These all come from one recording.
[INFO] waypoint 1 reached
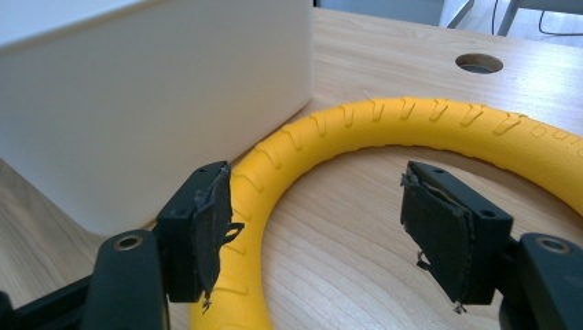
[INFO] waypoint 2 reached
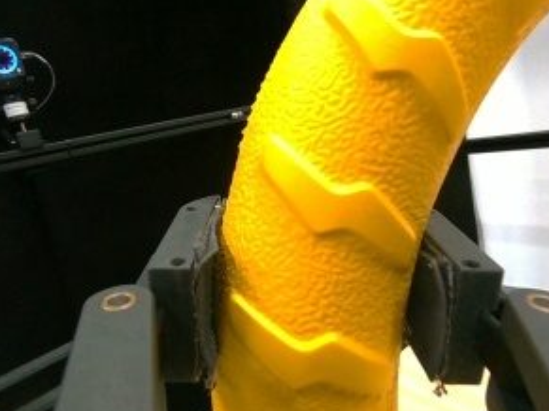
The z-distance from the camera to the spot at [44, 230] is 0.979m.
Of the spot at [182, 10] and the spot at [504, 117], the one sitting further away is the spot at [504, 117].
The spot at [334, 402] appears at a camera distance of 0.077m.
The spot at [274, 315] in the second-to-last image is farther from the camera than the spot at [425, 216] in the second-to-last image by 0.092m.
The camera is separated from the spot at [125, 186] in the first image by 0.197m.
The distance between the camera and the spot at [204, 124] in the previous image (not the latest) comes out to 0.220m.
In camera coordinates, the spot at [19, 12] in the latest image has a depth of 0.888m.
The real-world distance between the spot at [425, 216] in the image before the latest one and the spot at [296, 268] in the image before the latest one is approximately 0.128m.
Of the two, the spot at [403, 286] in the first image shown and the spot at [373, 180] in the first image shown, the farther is the spot at [373, 180] in the first image shown.
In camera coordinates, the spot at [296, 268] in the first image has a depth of 0.198m.
